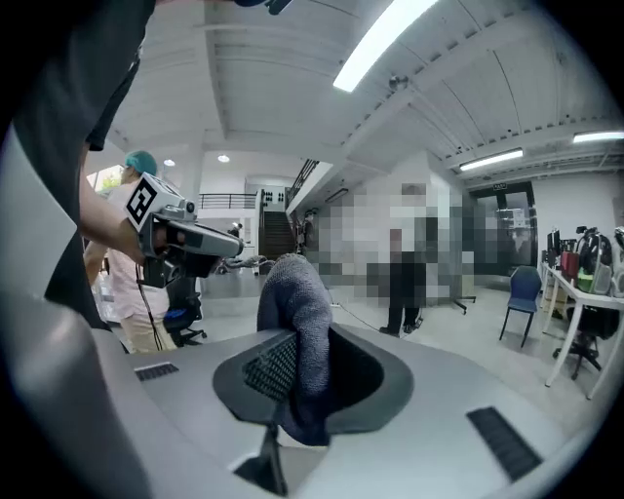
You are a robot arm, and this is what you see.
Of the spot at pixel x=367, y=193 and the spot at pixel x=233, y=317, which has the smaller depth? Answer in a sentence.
In this photo, of the spot at pixel x=367, y=193 and the spot at pixel x=233, y=317, the one closer to the camera is the spot at pixel x=233, y=317.
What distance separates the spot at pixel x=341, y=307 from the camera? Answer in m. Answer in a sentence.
The depth at the spot at pixel x=341, y=307 is 2.64 m.
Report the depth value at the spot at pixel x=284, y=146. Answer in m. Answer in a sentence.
The camera is separated from the spot at pixel x=284, y=146 by 2.15 m.
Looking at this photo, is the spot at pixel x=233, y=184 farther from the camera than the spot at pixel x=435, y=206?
yes
